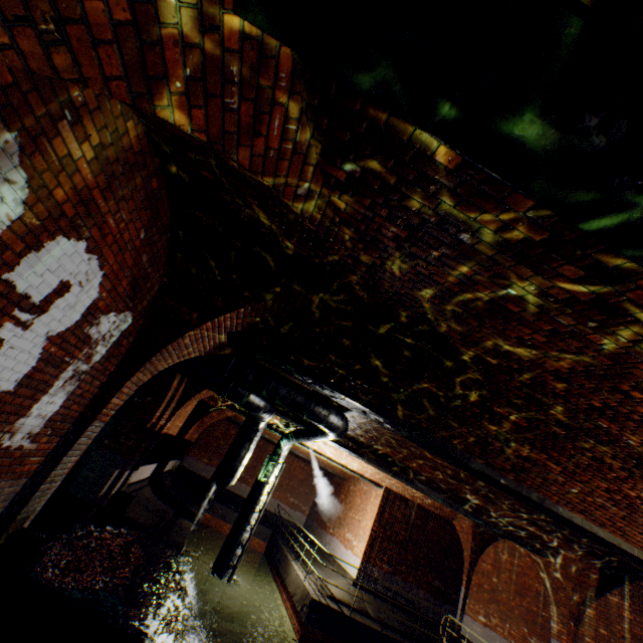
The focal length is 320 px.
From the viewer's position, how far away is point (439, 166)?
6.06 feet

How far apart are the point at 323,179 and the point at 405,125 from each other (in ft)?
2.82

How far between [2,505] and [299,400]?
4741mm

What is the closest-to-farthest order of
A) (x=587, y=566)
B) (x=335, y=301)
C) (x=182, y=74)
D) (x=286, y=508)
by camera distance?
1. (x=182, y=74)
2. (x=335, y=301)
3. (x=587, y=566)
4. (x=286, y=508)

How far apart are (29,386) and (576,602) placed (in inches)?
610

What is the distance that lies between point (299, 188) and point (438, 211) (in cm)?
108

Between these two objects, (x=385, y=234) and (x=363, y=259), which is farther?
(x=363, y=259)

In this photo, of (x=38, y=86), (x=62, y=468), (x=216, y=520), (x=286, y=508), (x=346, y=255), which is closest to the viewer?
(x=38, y=86)

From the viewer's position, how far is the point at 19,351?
285cm

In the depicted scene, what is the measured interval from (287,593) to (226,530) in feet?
25.2

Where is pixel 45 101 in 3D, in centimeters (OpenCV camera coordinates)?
(-170, -136, 199)

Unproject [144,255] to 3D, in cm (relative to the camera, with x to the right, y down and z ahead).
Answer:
(-216, -80, 392)

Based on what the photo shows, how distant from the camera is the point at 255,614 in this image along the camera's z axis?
49.3 feet

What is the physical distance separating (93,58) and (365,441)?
9738 mm

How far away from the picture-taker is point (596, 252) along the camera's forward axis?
1.85 m

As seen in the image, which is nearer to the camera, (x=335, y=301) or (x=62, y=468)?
(x=335, y=301)

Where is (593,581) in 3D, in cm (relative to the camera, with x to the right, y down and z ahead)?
(853, 815, 1009)

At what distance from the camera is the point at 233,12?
1.47 metres

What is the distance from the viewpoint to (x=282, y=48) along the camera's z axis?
64.8 inches

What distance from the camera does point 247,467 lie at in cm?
2259

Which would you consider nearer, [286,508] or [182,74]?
[182,74]

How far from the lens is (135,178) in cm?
307

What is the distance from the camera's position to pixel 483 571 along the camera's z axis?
13.9 metres
